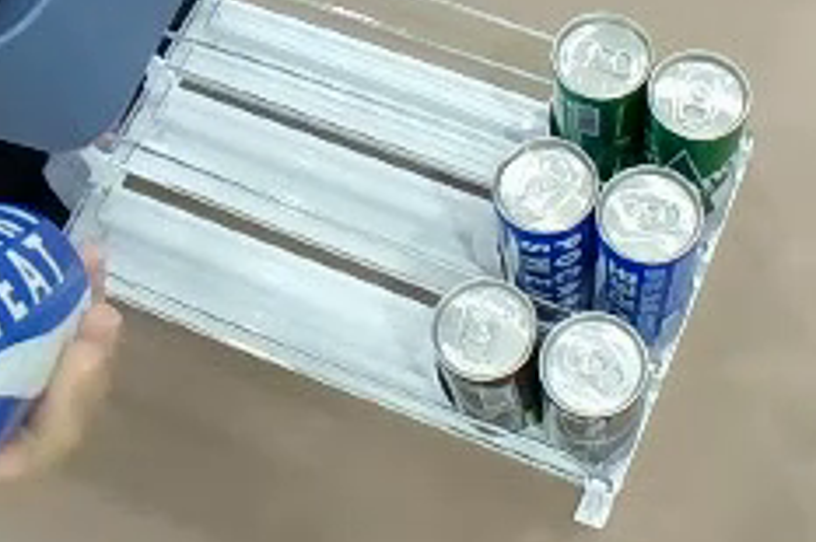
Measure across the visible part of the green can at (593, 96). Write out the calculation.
Physical span ≈ 4.6 cm
Opposite edges: (555, 96), (646, 96)
Apparent span = 646 - 555 = 91 px
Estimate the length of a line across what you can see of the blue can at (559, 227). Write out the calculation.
Physical span ≈ 4.3 cm
Opposite edges: (502, 227), (593, 227)
Apparent span = 593 - 502 = 91 px
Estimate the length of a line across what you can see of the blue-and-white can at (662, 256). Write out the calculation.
Physical span ≈ 4.5 cm
Opposite edges: (602, 255), (696, 258)
Apparent span = √((696 - 602)² + (258 - 255)²) = 94 px
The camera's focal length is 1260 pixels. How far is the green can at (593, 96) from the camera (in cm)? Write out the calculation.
Depth = focal length × physical span / apparent span = 1260 × 4.6 / 91 = 63.7 cm
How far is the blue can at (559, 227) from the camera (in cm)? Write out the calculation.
Depth = focal length × physical span / apparent span = 1260 × 4.3 / 91 = 59.5 cm
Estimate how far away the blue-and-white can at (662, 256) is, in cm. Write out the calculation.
Depth = focal length × physical span / apparent span = 1260 × 4.5 / 94 = 60.3 cm
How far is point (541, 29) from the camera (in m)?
0.80
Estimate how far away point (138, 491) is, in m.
0.71
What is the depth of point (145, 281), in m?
0.75
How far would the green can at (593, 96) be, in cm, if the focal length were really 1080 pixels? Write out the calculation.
Depth = focal length × physical span / apparent span = 1080 × 4.6 / 91 = 54.6 cm
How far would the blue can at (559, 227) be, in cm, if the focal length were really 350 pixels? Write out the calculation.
Depth = focal length × physical span / apparent span = 350 × 4.3 / 91 = 16.5 cm
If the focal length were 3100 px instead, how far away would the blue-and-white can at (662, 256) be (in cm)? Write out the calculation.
Depth = focal length × physical span / apparent span = 3100 × 4.5 / 94 = 148.4 cm
